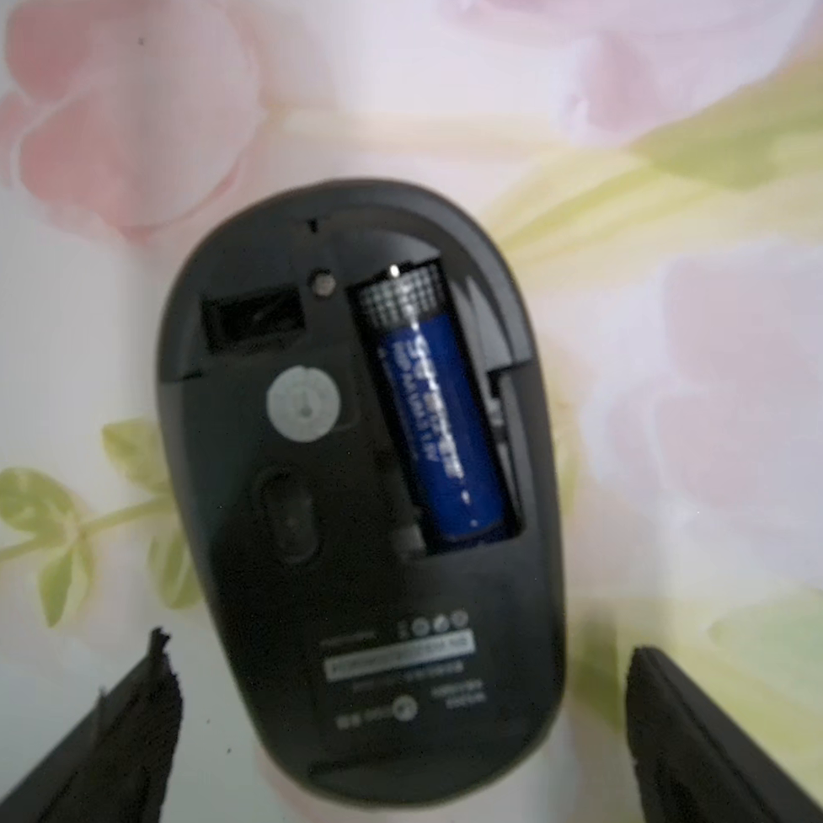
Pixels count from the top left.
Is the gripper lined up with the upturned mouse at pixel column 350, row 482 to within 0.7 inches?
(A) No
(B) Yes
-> A
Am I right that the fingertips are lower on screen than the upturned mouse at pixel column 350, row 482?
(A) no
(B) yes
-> B
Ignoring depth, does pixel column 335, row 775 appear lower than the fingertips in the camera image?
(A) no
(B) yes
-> B
